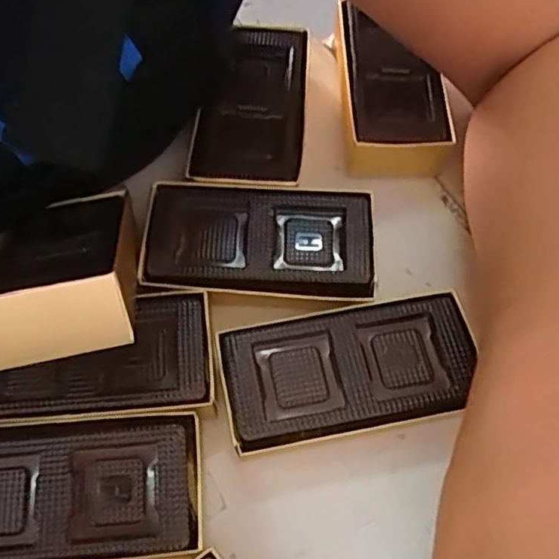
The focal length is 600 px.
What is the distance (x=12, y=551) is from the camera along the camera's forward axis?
0.762 feet

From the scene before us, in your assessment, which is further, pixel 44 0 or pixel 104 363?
pixel 104 363

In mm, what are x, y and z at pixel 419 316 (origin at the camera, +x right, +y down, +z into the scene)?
(65, 17, 281)

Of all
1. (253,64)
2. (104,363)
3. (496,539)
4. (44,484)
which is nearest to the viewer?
(496,539)

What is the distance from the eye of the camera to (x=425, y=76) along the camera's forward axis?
34.5 cm

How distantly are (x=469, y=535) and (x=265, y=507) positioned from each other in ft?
0.325

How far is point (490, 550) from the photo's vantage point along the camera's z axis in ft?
0.641

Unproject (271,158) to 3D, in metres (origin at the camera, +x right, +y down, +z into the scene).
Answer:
(-0.004, -0.066, 0.327)

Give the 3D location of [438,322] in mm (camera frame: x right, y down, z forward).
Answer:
(74, 20, 279)

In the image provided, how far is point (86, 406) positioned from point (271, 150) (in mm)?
165

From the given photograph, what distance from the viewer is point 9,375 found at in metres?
0.264

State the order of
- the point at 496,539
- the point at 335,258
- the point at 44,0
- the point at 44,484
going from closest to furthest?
the point at 496,539
the point at 44,0
the point at 44,484
the point at 335,258

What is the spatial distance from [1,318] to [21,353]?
0.015 m

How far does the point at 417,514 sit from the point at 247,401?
0.093 meters

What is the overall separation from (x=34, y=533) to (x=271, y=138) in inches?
8.85

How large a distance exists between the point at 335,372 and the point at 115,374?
98 millimetres

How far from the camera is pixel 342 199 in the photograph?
12.02 inches

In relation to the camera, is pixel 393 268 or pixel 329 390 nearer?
pixel 329 390

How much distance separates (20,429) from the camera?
0.836 feet

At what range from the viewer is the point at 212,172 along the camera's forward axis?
1.036 ft

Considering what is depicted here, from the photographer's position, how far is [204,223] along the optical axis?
30.5 centimetres

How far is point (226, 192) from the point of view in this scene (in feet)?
1.015

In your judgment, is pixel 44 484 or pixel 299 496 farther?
pixel 299 496
